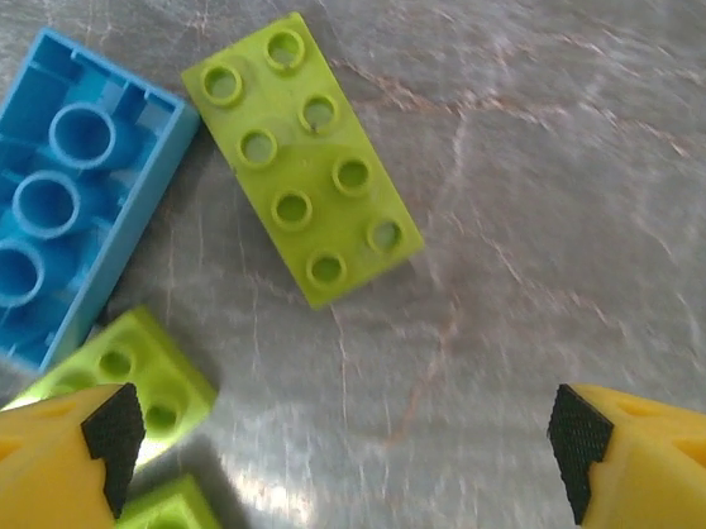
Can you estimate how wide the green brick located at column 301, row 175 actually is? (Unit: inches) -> Approx. 1.2 in
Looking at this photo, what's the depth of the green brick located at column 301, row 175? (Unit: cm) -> Approx. 11.6 cm
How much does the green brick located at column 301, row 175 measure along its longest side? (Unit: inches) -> Approx. 2.5 in
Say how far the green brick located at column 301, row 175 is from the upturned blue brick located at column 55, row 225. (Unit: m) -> Approx. 0.054 m
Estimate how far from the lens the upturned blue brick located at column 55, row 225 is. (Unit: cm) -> Approx. 10.4 cm
